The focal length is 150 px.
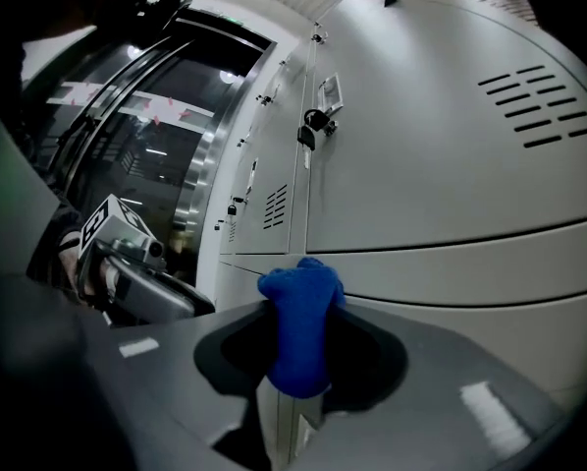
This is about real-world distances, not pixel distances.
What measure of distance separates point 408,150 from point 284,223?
0.159 metres

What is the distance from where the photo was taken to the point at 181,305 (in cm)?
8.7

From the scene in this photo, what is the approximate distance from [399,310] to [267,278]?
0.086 metres

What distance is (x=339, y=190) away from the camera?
0.129 meters

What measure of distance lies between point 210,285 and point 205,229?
10.31 inches

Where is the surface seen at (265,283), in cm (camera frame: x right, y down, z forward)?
(-1.9, 3.3, 9.7)

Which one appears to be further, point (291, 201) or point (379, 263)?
point (291, 201)

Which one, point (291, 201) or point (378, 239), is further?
point (291, 201)

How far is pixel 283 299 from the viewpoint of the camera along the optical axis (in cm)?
8.8

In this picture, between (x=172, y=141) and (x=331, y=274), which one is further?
(x=172, y=141)

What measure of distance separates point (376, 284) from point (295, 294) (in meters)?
0.053

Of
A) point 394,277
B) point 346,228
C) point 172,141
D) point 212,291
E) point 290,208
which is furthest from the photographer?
point 172,141

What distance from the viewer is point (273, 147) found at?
0.998ft

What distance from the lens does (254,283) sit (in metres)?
0.247

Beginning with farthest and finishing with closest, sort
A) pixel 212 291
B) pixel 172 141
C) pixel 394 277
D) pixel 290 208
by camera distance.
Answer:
pixel 172 141
pixel 212 291
pixel 290 208
pixel 394 277

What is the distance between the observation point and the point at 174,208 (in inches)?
27.92

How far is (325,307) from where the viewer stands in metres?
0.084

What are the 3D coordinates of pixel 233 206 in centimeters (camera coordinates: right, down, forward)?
(-15.8, -7.4, 37.0)

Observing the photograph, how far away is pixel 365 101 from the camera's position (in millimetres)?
112

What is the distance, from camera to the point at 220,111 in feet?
2.821

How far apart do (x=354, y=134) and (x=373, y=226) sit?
0.096m

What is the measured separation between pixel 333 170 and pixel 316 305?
0.405 ft

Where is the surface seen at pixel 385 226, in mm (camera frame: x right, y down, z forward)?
(62, -6, 90)
